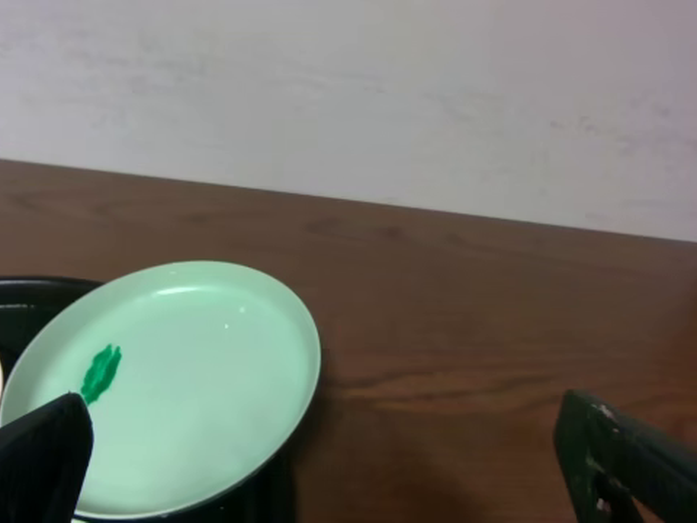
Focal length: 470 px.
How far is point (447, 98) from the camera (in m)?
0.52
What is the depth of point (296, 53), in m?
0.51
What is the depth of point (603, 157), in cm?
53.9
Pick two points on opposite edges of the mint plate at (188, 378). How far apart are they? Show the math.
Real size ≈ 17.1 cm
Edge pixels: (6, 392), (314, 392)
Size in the image = 314 - 6 = 308 px
